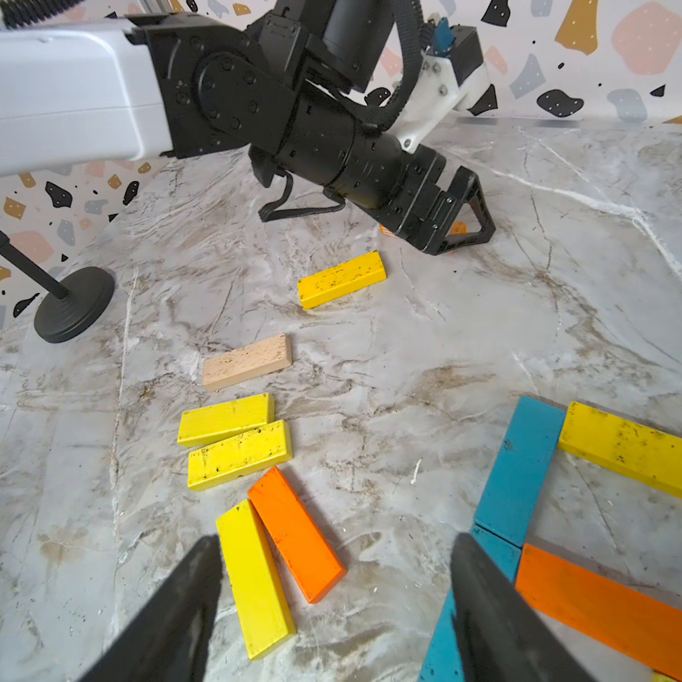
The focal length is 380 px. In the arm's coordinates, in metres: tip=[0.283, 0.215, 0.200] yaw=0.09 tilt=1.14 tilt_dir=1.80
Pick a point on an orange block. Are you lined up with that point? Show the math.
Orange block: pixel (307, 555)
Going straight down, the gripper lands at: (427, 616)
Error right in the picture: about -0.074 m
Error up in the picture: about 0.033 m
Picture right, in the arm's axes = (cos(yaw), sin(yaw)) = (cos(0.09), sin(0.09)) = (0.996, 0.090)
Picture up, in the arm's axes = (-sin(yaw), cos(yaw)) = (-0.090, 0.996)
Move = error right * picture right + error up * picture up = -0.074 * (0.996, 0.090) + 0.033 * (-0.090, 0.996) = (-0.077, 0.026) m
Goal = tip + move = (0.283, 0.215) + (-0.077, 0.026) = (0.206, 0.241) m
Distance to move = sqrt((-0.077)^2 + 0.026^2) = 0.081 m
Lined up (within 0.02 m)? 0.081 >= 0.02, so no
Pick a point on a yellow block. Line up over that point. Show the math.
Yellow block: pixel (656, 458)
Going straight down, the gripper lands at: (427, 616)
Error right in the picture: about 0.147 m
Error up in the picture: about 0.070 m
Picture right, in the arm's axes = (cos(yaw), sin(yaw)) = (cos(0.09), sin(0.09)) = (0.996, 0.090)
Picture up, in the arm's axes = (-sin(yaw), cos(yaw)) = (-0.090, 0.996)
Move = error right * picture right + error up * picture up = 0.147 * (0.996, 0.090) + 0.070 * (-0.090, 0.996) = (0.140, 0.083) m
Goal = tip + move = (0.283, 0.215) + (0.140, 0.083) = (0.423, 0.298) m
Distance to move = sqrt(0.140^2 + 0.083^2) = 0.163 m
Lined up before moving (within 0.02 m)? 0.163 >= 0.02, so no
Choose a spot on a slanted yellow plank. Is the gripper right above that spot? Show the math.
Slanted yellow plank: pixel (258, 448)
Going straight down, the gripper lands at: (427, 616)
Error right in the picture: about -0.120 m
Error up in the picture: about 0.107 m
Picture right, in the arm's axes = (cos(yaw), sin(yaw)) = (cos(0.09), sin(0.09)) = (0.996, 0.090)
Picture up, in the arm's axes = (-sin(yaw), cos(yaw)) = (-0.090, 0.996)
Move = error right * picture right + error up * picture up = -0.120 * (0.996, 0.090) + 0.107 * (-0.090, 0.996) = (-0.129, 0.096) m
Goal = tip + move = (0.283, 0.215) + (-0.129, 0.096) = (0.154, 0.311) m
Distance to move = sqrt((-0.129)^2 + 0.096^2) = 0.161 m
Lined up (within 0.02 m)? 0.161 >= 0.02, so no
